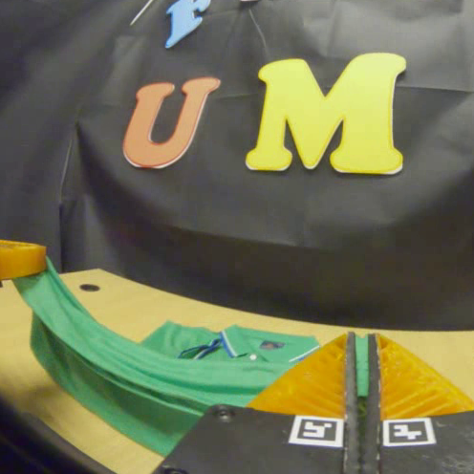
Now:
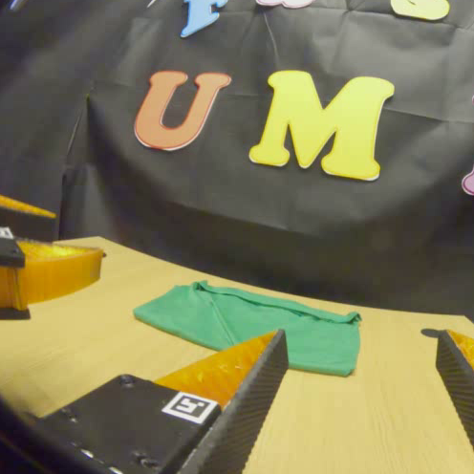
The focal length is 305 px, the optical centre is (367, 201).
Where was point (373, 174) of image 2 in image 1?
[395, 165]
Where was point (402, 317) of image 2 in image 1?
[452, 339]
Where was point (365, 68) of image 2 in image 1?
[368, 46]
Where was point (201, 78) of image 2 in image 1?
[188, 86]
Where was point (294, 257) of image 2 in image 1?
[313, 278]
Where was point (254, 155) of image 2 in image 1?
[252, 161]
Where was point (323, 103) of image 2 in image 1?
[324, 90]
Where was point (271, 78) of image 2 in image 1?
[262, 72]
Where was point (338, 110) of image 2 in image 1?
[343, 95]
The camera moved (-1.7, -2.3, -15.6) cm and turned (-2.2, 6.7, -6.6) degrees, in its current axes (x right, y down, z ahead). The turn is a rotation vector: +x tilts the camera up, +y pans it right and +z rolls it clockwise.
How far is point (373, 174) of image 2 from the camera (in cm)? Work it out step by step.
In image 1: (395, 165)
Lens distortion: too large to triangulate
Estimated depth ≈ 75.4 cm
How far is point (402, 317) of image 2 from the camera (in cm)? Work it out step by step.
In image 1: (452, 339)
Lens distortion: too large to triangulate
Estimated depth ≈ 69.3 cm
